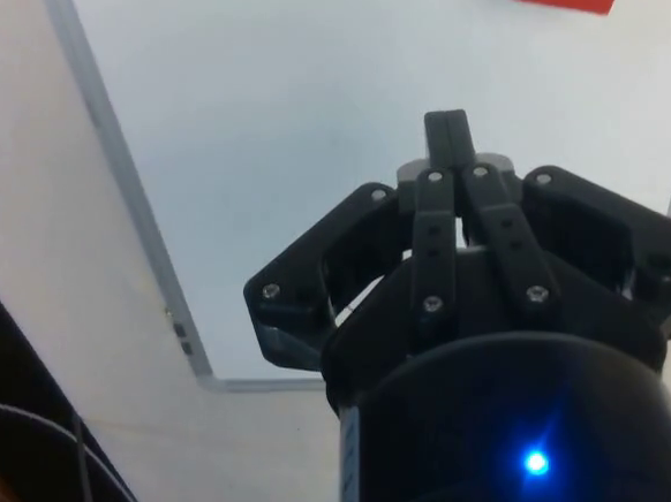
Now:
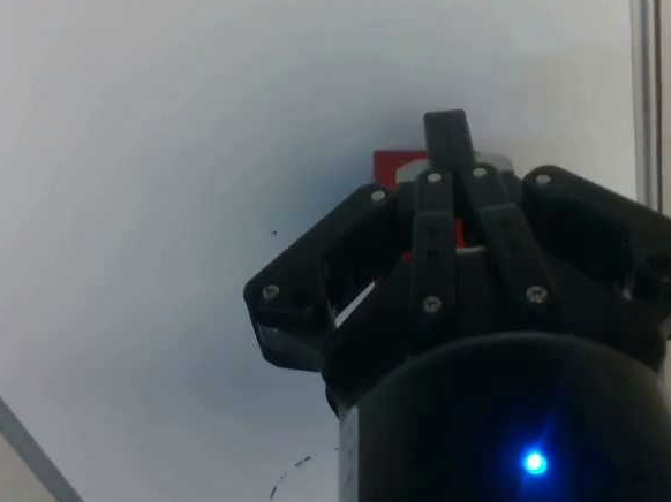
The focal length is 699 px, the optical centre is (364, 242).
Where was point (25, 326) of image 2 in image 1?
[148, 21]
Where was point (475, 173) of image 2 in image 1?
moved
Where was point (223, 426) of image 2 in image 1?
[304, 156]
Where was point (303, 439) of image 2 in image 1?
[374, 178]
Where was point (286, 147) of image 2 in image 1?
out of view
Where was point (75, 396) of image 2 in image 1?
[176, 106]
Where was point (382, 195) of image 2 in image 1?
moved
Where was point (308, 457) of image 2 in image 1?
hidden
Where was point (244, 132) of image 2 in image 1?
out of view
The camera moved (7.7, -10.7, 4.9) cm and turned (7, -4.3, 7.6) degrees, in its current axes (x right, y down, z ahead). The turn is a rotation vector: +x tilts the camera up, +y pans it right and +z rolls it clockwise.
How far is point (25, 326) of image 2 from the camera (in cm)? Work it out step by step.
Match in image 1: (148, 21)
Lens distortion: small
With the camera's turn undone = (148, 21) rotated by (-7, 4.3, -7.6) degrees = (189, 141)
Parallax in y = 141 - 326 = -185 px
Pixels from centre = 141 - 242 = -101 px
Depth = (focal length * move down - pixels from centre * move ahead) / parallax = (699 * (-10.7) - (-101) * 4.9) / (-185) = (-7479.3 - (-494.9)) / (-185) = -6984.4 / (-185) = 37.8 cm
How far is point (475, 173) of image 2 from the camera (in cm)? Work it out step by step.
Match in image 1: it moved, so can't triangulate
Depth ~ 18.2 cm
